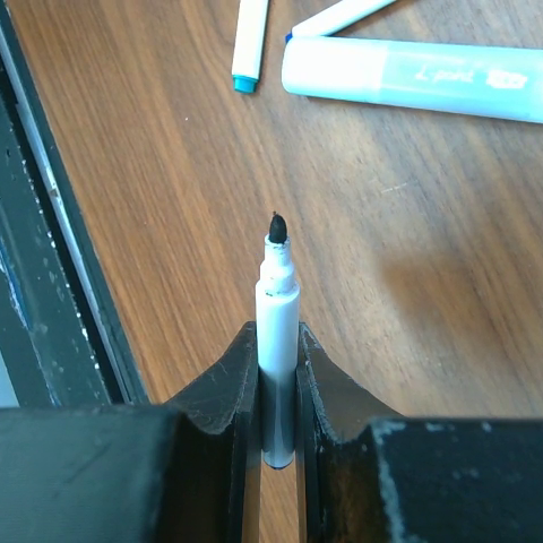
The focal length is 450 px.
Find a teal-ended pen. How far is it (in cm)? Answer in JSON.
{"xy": [247, 42], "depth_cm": 20.9}
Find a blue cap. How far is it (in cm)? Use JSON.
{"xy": [244, 84], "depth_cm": 21.5}
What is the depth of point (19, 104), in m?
0.32
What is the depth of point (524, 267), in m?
0.17
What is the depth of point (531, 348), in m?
0.18
